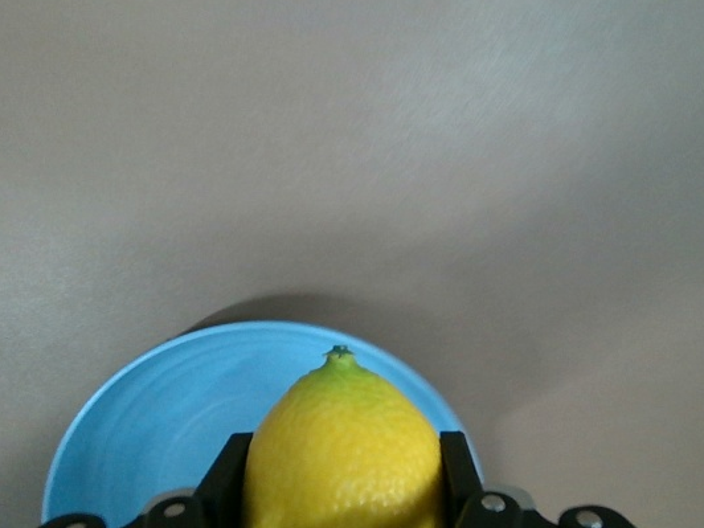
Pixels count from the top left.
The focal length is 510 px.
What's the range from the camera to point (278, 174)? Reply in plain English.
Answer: 23.7 cm, roughly.
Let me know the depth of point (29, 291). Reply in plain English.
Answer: Point (29, 291) sits about 24.5 cm away.
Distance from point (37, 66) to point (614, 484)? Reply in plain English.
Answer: Somewhere around 34.3 cm.
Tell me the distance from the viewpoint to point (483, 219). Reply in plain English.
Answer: Maybe 23.9 cm.
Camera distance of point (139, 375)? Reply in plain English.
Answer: It's about 23.0 cm away.
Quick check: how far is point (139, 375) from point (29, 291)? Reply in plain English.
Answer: About 6.8 cm, straight-line.
